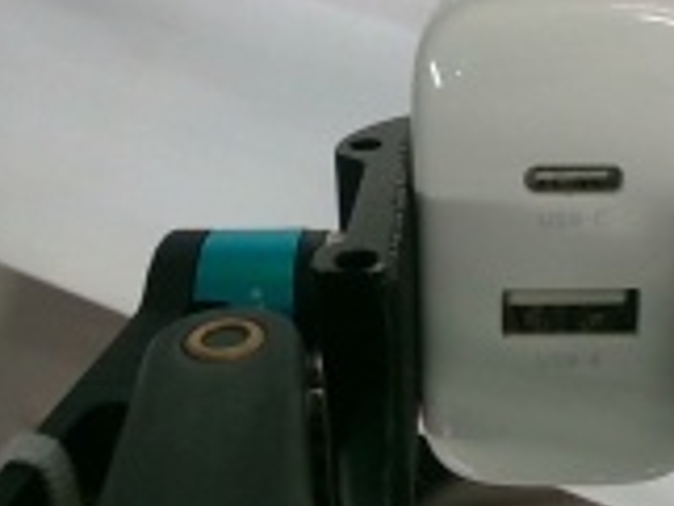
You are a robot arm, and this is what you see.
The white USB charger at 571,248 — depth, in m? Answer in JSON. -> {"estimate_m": 0.094}
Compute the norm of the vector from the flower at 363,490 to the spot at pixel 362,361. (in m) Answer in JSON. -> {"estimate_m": null}
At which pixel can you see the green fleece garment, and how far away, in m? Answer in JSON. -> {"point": null, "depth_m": null}
